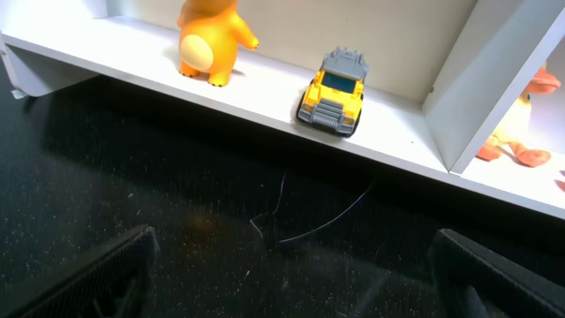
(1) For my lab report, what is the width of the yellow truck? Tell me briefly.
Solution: I'd put it at 0.050 m.
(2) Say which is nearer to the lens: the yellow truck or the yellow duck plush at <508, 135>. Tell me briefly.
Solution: The yellow truck is closest.
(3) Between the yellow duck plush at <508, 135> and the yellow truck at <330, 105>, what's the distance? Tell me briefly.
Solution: I'd say 0.222 m.
